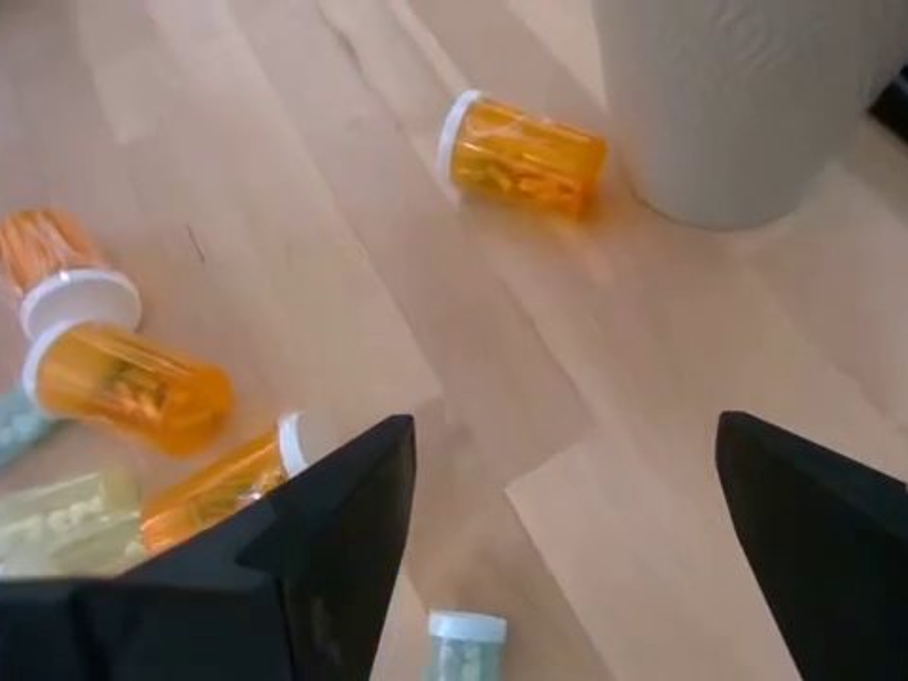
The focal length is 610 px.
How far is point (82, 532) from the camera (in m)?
0.238
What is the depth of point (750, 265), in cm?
26.6
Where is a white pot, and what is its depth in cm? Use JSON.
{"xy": [746, 78], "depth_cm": 18.8}
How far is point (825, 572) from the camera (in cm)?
7.7
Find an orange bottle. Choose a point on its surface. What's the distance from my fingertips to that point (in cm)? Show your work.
Where the fingertips would meet: at (584, 443), depth ~ 10.9 cm
Orange bottle: at (99, 377), depth ~ 24.4 cm
Ahead = object depth - fingertip depth = 24.4 - 10.9 = 13.5 cm
Right of the fingertips ~ -18.3 cm
Down from the fingertips ~ -0.3 cm
Distance = sqrt(ahead**2 + right**2 + down**2) = sqrt(13.5**2 + (-18.3)**2 + (-0.3)**2) = 22.7 cm
